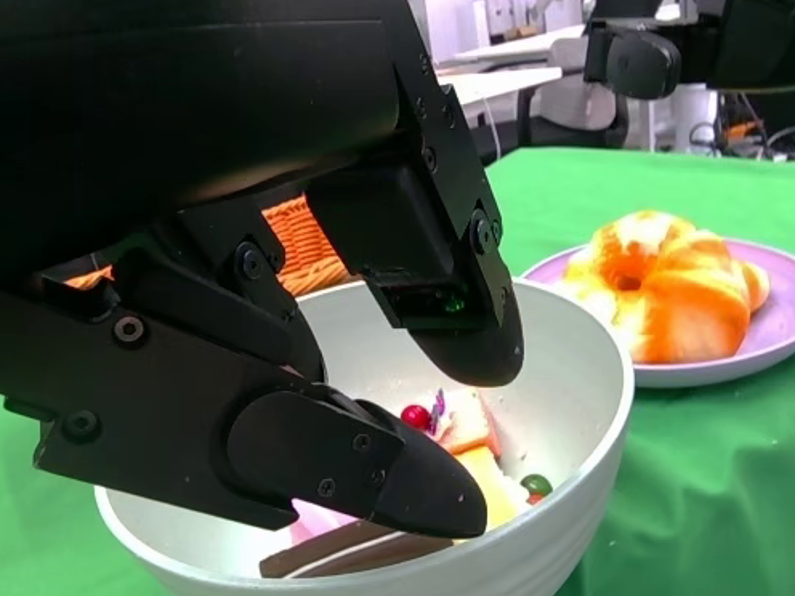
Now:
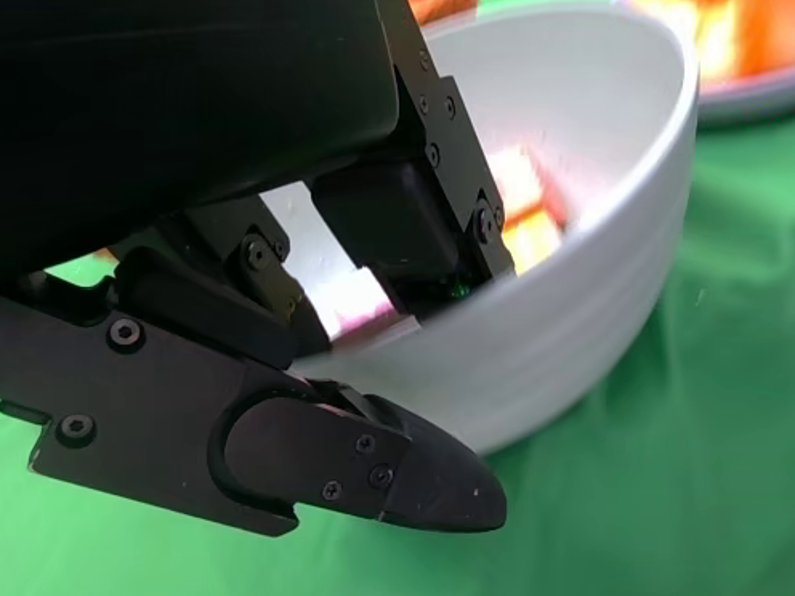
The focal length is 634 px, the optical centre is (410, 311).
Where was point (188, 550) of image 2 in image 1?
out of view
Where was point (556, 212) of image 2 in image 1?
[496, 447]
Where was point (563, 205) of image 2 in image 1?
[501, 441]
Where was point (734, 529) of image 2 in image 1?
out of view
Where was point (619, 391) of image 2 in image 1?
out of view
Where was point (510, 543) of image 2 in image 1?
out of view
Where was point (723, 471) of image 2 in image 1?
out of view
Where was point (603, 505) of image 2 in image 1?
out of view
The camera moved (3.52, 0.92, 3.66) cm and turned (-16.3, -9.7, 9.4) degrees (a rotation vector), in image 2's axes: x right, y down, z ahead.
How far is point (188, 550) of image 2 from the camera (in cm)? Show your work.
In image 1: out of view, so can't triangulate
Estimated depth ≈ 24.5 cm
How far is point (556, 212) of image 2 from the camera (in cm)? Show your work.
In image 1: (496, 447)
Lens distortion: small
With the camera's turn undone = (496, 447) rotated by (16.3, 9.7, -9.4) degrees = (614, 241)
Parallax in x = 614 - 556 = 58 px
Pixels from centre = 614 - 410 = 204 px
Depth = (focal length · move right - pixels from centre · move ahead) / parallax = (634 · 3.52 - 204 · 3.66) / 58 = (2231.68 - 746.64) / 58 = 1485.04 / 58 = 25.6 cm
